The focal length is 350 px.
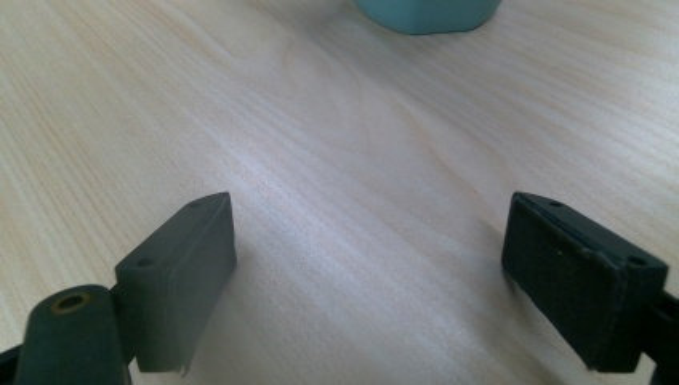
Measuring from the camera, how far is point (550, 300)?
0.244ft

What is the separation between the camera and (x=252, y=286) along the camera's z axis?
9.9cm

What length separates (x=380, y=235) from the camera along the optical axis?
106 millimetres

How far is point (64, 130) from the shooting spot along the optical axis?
0.13 m

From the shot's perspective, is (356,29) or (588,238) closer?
(588,238)

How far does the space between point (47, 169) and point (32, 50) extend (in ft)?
0.22

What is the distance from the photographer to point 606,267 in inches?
2.37

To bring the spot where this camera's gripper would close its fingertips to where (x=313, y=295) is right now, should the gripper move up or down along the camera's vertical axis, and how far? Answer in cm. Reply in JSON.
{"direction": "down", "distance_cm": 2.3}

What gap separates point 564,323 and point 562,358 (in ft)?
0.09

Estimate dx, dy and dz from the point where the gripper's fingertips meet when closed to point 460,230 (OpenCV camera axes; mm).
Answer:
(29, 5, -5)

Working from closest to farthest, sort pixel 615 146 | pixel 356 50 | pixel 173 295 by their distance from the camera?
pixel 173 295 < pixel 615 146 < pixel 356 50

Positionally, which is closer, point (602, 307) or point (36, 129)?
point (602, 307)

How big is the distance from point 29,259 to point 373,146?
11.2 centimetres

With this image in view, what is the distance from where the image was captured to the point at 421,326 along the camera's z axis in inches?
3.69

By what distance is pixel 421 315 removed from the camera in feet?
0.31

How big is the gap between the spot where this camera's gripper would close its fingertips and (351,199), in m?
0.006

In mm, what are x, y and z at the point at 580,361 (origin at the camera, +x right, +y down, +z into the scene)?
(63, 44, 89)

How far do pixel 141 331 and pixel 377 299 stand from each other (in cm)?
5.9

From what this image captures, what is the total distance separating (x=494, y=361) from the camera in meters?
0.09

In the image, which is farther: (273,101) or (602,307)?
(273,101)

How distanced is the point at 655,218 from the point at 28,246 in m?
0.19

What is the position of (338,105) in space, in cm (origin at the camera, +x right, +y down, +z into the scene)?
(0.0, -3.3, 13.2)

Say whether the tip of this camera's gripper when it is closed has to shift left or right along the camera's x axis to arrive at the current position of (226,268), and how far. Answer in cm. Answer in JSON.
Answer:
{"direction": "left", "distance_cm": 3.9}

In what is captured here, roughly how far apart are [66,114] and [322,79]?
0.321 feet

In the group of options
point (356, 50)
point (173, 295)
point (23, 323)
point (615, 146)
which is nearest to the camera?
point (173, 295)

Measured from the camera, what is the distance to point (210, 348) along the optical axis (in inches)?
3.60

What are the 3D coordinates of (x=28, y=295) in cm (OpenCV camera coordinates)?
(-8.8, 2.9, 9.8)
